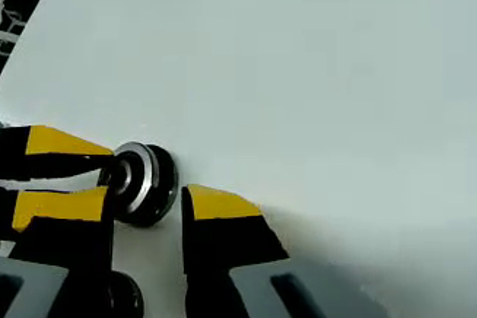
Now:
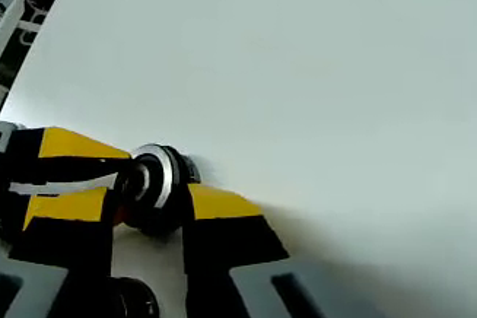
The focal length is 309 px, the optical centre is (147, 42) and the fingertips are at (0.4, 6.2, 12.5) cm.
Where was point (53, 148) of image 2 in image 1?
[39, 145]
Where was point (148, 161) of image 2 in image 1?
[129, 158]
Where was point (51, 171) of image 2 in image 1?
[37, 167]
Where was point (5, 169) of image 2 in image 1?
out of view
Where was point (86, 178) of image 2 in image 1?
[71, 174]
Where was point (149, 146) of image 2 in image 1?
[131, 144]
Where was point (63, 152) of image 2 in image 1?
[49, 149]
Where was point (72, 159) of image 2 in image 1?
[58, 156]
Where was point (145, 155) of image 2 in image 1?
[127, 152]
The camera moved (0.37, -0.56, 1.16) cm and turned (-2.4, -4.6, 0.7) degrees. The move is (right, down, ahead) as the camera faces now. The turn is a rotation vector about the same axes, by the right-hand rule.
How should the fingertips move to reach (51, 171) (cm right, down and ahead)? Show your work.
Match in image 1: (37, 167)
Lens distortion: significant, but it mostly cancels in the depth
With the camera's turn undone = (37, 167) rotated by (2.4, 4.6, -0.7) degrees = (67, 150)
Disparity in y = 150 - 171 = -21 px
Pixels from centre = 150 - 42 = 108 px
Depth = (focal length * move down - pixels from centre * move ahead) / disparity = (309 * (-0.56) - 108 * 1.16) / (-21) = (-173.04 - 125.28) / (-21) = -298.32 / (-21) = 14.2 cm
Right of the camera: about -4.8 cm
Down from the camera: about 6.6 cm
From the fingertips = (right, down, depth) - fingertips = (-4.8, 6.6, 14.2) - (0.4, 6.2, 12.5) = (-5.2, 0.4, 1.7) cm
Between the fingers? no
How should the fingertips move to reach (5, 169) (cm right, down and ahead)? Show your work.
Match in image 1: out of view, so can't triangulate
Depth by eye: about 14.3 cm
Right of the camera: about -7.6 cm
Down from the camera: about 6.8 cm
From the fingertips = (right, down, depth) - fingertips = (-7.6, 6.8, 14.3) - (0.4, 6.2, 12.5) = (-8.0, 0.6, 1.8) cm
Between the fingers? no
